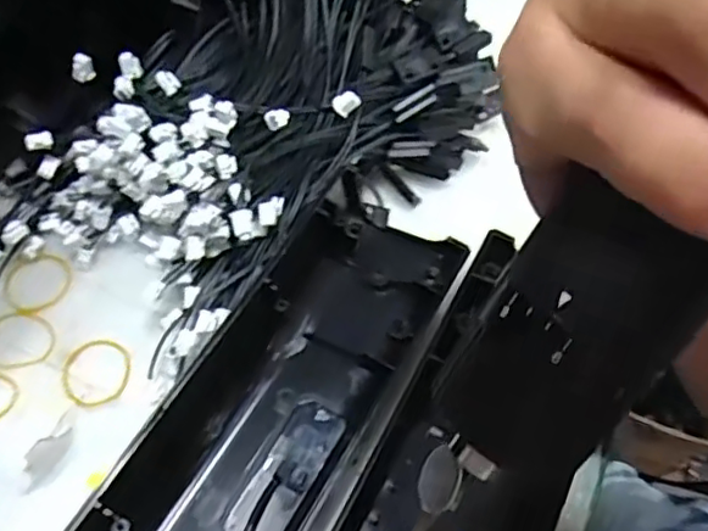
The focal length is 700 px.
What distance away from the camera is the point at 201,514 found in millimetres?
266

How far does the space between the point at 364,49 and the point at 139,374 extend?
18.6cm

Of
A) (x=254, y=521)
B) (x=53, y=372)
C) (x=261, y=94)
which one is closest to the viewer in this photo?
(x=254, y=521)

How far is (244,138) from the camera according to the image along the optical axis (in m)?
0.316

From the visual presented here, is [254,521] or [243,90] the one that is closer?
[254,521]

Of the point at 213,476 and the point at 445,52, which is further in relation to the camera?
the point at 445,52

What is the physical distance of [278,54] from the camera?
13.44 inches

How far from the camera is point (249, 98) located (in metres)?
0.338

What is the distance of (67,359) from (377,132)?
0.576 feet

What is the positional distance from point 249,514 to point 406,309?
0.105 meters

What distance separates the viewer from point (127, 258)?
32.8 centimetres

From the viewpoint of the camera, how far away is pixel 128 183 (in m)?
0.310

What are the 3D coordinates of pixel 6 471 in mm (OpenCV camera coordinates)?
(-137, 82, 272)

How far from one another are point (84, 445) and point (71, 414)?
0.015 m

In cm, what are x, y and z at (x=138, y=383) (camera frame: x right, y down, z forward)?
(-9.2, 5.0, 29.6)

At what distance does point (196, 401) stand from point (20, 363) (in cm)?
7.7

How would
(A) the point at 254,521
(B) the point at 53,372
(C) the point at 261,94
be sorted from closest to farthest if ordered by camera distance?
(A) the point at 254,521, (B) the point at 53,372, (C) the point at 261,94

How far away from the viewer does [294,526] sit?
26.5 centimetres

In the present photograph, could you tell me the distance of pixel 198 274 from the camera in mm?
310

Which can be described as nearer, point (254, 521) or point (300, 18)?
point (254, 521)

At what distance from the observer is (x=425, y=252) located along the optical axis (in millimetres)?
321

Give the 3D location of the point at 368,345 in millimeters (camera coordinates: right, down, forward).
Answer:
(6, 34, 297)

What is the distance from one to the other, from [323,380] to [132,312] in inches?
3.72
